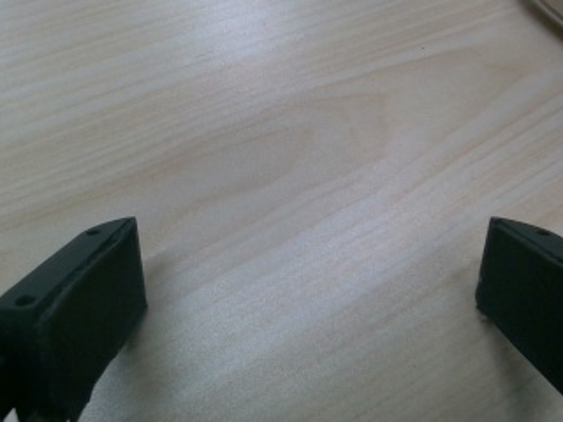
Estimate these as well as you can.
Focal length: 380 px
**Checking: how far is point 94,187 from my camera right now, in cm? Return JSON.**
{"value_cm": 11.6}

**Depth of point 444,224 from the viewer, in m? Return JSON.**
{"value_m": 0.112}

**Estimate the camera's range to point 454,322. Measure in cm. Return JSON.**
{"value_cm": 9.9}

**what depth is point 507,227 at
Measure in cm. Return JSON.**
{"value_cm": 8.0}

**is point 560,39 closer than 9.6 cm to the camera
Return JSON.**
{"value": false}

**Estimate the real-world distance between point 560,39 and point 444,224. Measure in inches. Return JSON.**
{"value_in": 4.0}

